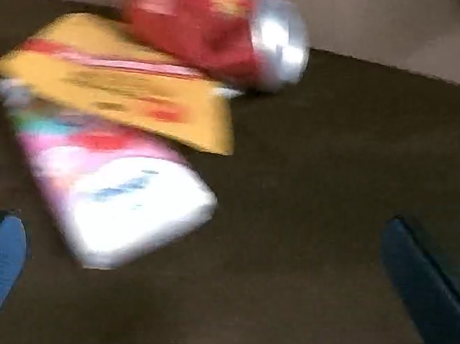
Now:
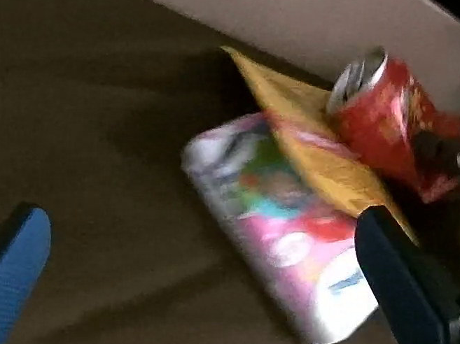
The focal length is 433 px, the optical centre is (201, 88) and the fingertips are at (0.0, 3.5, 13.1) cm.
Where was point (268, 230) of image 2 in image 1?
[40, 144]
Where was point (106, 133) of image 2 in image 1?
out of view
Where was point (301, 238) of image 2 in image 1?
[75, 150]
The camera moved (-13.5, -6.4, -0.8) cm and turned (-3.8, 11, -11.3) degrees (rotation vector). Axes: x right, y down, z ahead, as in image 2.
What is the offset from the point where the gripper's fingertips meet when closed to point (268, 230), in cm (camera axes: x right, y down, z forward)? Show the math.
In image 1: (40, 144)
Lens distortion: noticeable, but triangulation still works here
With the camera's turn undone = (40, 144) rotated by (3.8, -11, 11.3) degrees = (-68, 75)
Shift in x = -68 - 268 = -336 px
Pixels from centre = -68 - 201 = -269 px
Depth = (focal length * move right - pixels from centre * move ahead) / shift = (433 * (-13.5) - (-269) * (-0.8)) / (-336) = (-5845.5 - 215.2) / (-336) = -6060.7 / (-336) = 18.0 cm
Right of the camera: about 2.9 cm
Down from the camera: about 6.2 cm
Offset = (right, down, depth) - fingertips = (2.9, 6.2, 18.0) - (0.0, 3.5, 13.1) = (2.9, 2.7, 4.9) cm
Is that point where the fingertips would close? no
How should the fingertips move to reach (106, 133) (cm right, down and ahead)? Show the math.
In image 1: out of view, so can't triangulate
Depth: about 19.9 cm
Right of the camera = (x - centre x) * depth / focal length = (106 - 201) * 19.9 / 433 = -4.4 cm
Down from the camera = (y - centre y) * depth / focal length = (133 - 88) * 19.9 / 433 = 2.1 cm
Offset = (right, down, depth) - fingertips = (-4.4, 2.1, 19.9) - (0.0, 3.5, 13.1) = (-4.4, -1.4, 6.8) cm
Is that point where the fingertips would close? no
